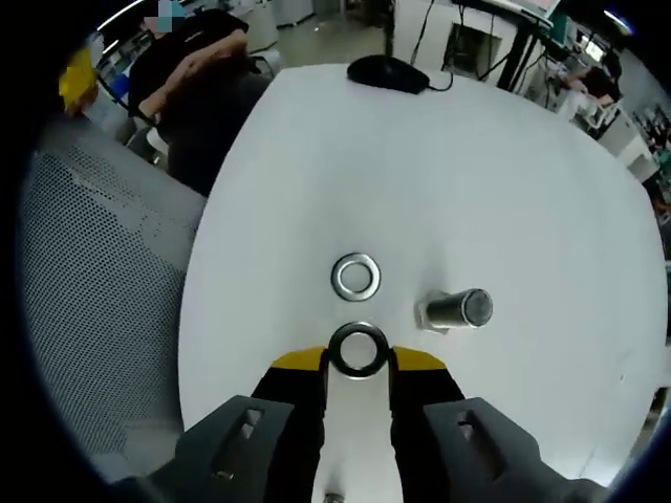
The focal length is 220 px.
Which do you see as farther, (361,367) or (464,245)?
(464,245)

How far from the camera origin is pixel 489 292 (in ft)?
0.497

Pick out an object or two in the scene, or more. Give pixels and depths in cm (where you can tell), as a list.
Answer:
- grey mesh chair [100,314]
- white table [503,189]: 17.9 cm
- threaded stud [455,310]: 9.4 cm
- washer [358,349]: 14.6 cm
- computer mouse [387,73]: 21.3 cm

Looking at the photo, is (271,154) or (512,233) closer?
(512,233)

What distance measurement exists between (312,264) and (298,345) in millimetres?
63

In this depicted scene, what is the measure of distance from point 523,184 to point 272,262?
266mm

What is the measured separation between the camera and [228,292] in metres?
0.165

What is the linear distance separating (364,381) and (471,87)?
406 mm

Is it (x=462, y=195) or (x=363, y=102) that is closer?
(x=462, y=195)

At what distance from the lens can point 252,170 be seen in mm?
202

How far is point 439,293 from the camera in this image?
0.488ft

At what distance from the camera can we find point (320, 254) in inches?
6.69

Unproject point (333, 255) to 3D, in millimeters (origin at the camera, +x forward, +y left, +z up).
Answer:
(169, 13, -4)

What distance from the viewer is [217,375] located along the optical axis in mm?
143

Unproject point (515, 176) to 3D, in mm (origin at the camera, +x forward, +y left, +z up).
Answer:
(184, -180, 81)

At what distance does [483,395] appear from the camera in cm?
12.6

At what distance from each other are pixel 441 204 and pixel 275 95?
0.269 metres

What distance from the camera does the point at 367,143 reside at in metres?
0.202
